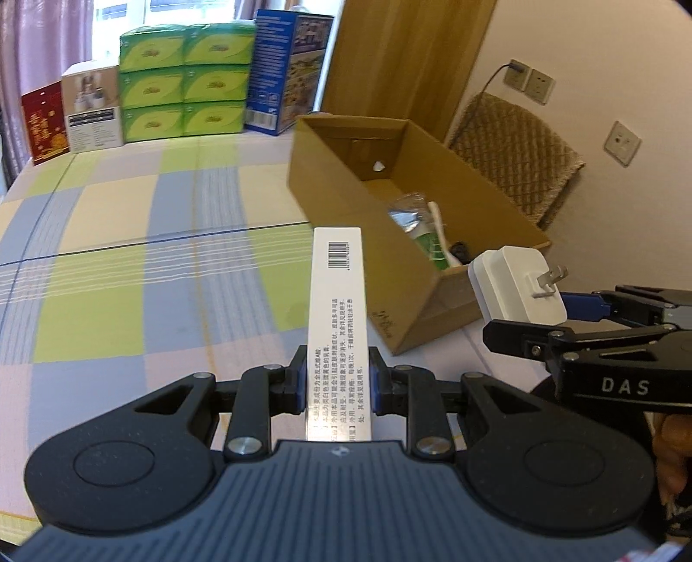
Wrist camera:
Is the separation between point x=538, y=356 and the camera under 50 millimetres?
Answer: No
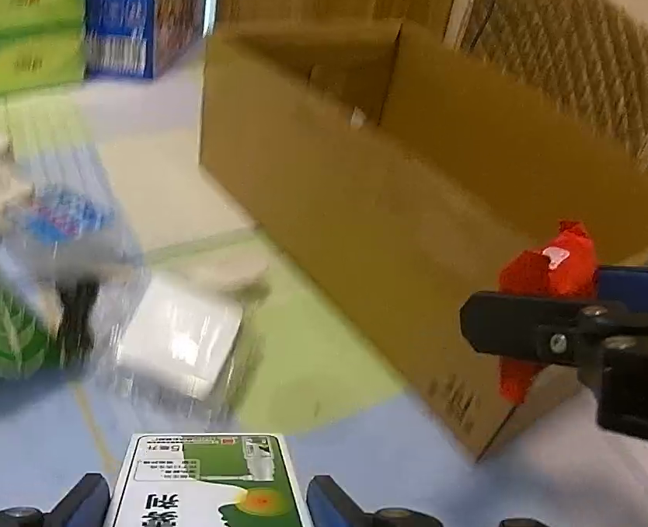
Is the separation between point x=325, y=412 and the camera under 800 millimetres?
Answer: Yes
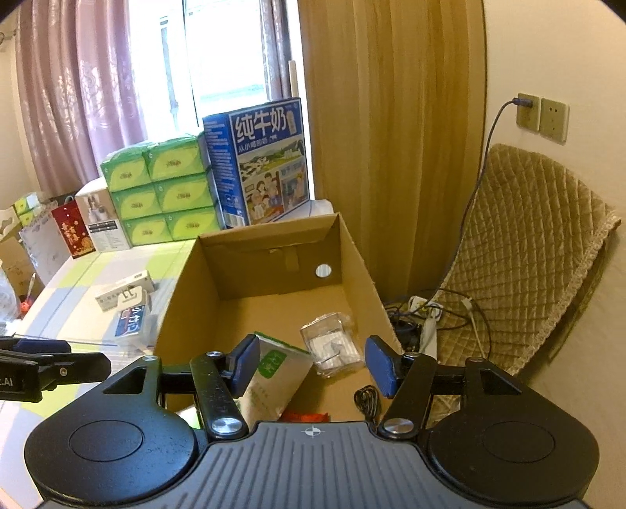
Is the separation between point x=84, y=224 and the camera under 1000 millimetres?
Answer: Yes
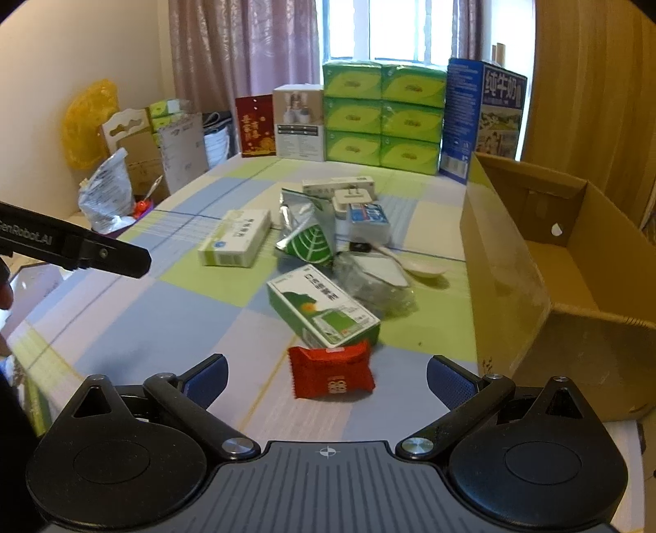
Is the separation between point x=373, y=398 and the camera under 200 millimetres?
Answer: No
